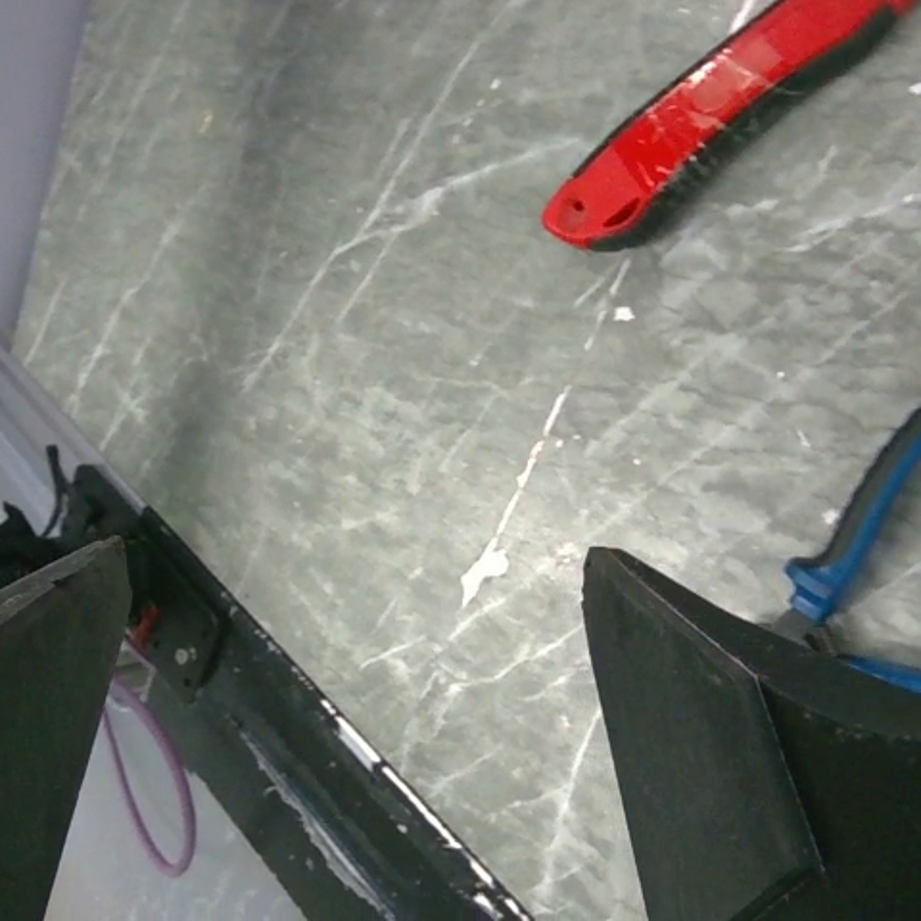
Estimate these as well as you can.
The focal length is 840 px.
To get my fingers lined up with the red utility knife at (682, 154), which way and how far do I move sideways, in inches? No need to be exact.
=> right: 4
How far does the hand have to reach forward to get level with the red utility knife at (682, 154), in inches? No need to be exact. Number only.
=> 8
